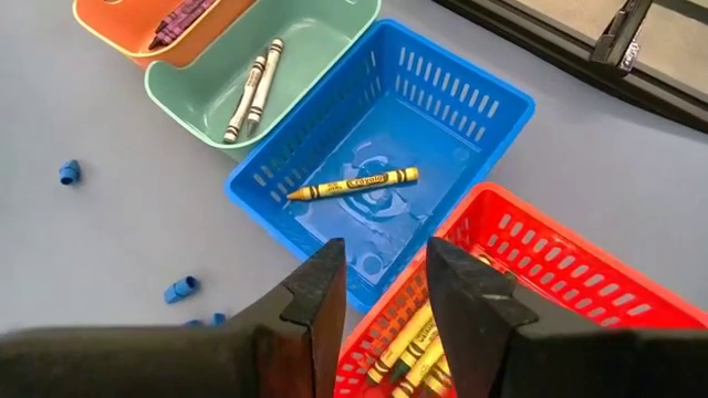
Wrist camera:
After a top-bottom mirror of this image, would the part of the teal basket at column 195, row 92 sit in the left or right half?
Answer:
left
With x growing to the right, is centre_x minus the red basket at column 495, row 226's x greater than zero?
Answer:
no
